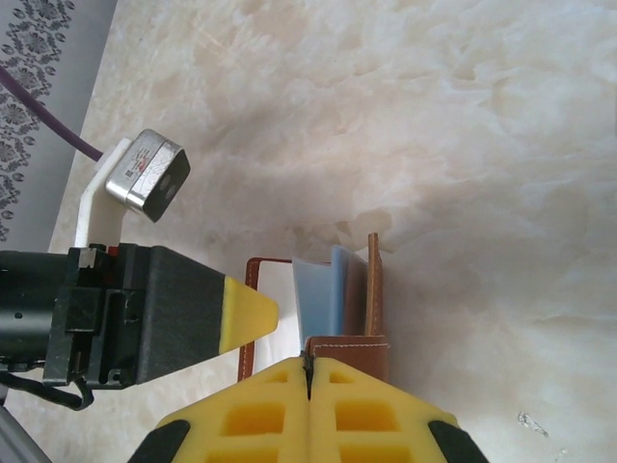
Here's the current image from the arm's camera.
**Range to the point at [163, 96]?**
About 43.8cm.

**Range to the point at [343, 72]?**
About 27.8cm.

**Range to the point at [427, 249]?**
About 21.2cm.

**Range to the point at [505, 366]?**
About 17.7cm.

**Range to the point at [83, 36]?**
About 62.9cm.

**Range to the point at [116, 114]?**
About 50.7cm.

